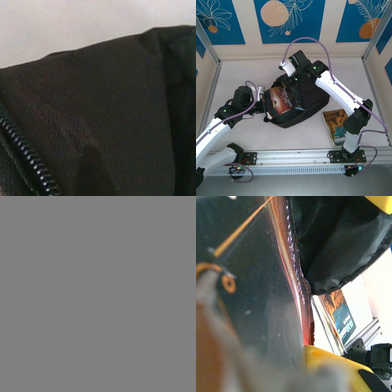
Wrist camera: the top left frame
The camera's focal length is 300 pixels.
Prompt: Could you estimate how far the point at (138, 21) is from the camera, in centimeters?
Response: 38.9

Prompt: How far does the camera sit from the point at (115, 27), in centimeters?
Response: 38.8

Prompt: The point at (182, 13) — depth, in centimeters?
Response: 39.0

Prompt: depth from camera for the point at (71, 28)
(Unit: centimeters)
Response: 38.9

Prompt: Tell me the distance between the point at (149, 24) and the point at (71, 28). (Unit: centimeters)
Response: 9.8

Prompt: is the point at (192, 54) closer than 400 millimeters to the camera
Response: yes

